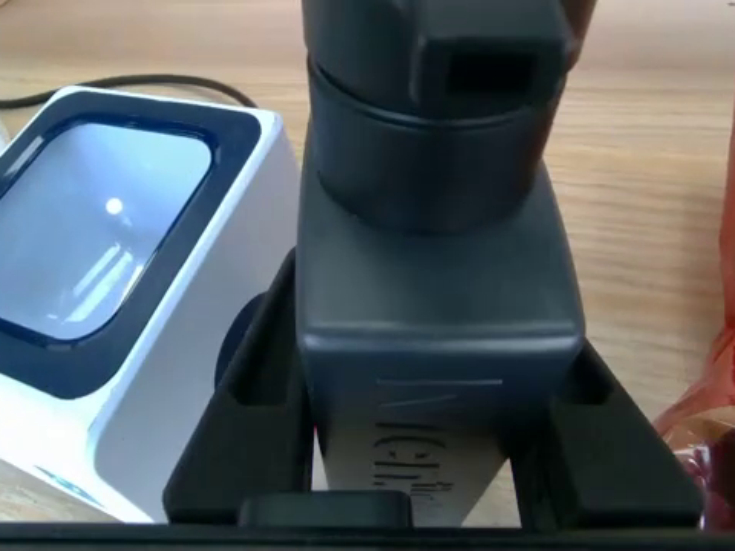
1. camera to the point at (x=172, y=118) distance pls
16.1 cm
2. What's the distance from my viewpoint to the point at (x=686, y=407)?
12.6 cm
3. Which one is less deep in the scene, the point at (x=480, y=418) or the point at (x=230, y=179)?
The point at (x=480, y=418)
